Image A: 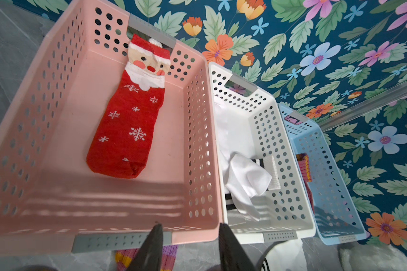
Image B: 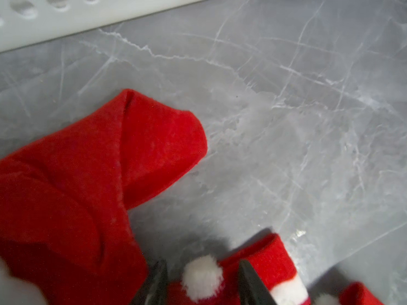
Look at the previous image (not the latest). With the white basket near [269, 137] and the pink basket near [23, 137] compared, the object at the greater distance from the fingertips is the white basket.
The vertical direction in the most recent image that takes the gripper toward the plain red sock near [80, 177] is up.
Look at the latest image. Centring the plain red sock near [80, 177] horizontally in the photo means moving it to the right.
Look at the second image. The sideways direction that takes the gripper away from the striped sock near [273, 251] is left.
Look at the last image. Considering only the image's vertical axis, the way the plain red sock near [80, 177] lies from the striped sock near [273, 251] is up.
